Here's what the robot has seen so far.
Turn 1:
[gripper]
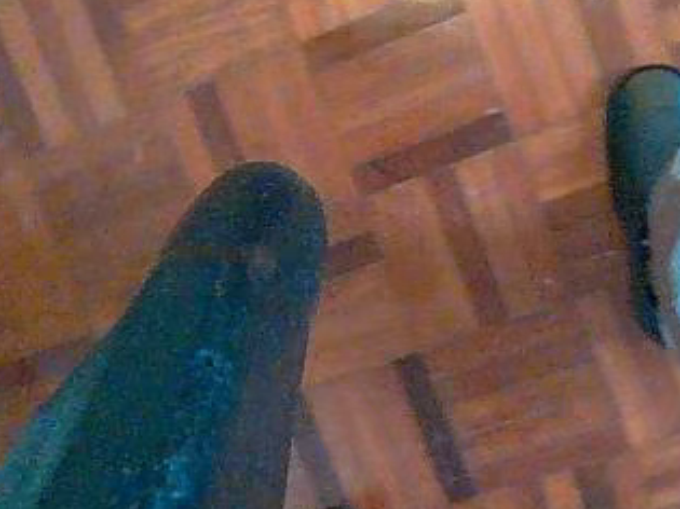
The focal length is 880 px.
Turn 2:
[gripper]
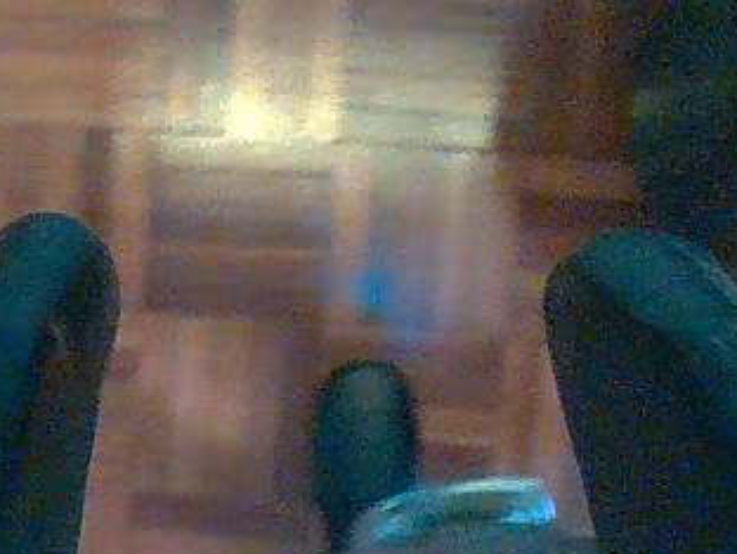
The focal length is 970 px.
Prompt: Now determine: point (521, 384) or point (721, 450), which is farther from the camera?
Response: Point (521, 384)

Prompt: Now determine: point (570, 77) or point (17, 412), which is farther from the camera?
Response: Point (570, 77)

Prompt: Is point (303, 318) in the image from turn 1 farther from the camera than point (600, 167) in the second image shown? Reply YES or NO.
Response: NO

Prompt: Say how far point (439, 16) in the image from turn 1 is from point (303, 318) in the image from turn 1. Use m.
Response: 0.566 m

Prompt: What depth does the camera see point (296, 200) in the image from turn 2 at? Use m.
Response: 0.632 m

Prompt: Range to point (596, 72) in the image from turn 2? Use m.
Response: 0.645 m

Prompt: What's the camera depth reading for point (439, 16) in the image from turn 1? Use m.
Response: 0.626 m

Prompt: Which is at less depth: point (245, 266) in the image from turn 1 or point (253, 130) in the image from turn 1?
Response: Point (245, 266) in the image from turn 1

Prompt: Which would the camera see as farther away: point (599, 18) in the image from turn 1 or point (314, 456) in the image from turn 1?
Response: Point (314, 456) in the image from turn 1

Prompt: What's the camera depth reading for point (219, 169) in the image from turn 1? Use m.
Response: 0.695 m

